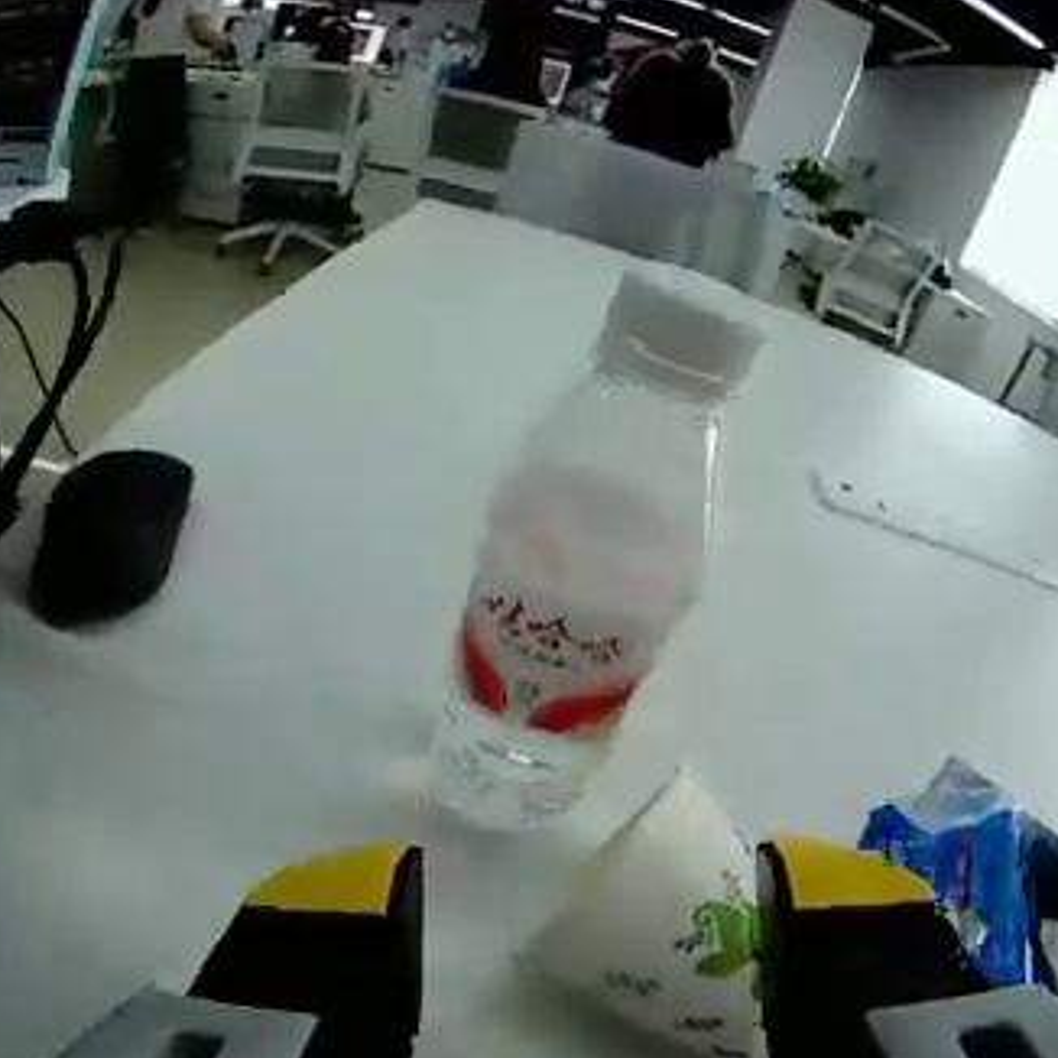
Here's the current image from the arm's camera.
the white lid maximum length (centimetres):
2.9
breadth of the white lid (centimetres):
1.8
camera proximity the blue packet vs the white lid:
white lid
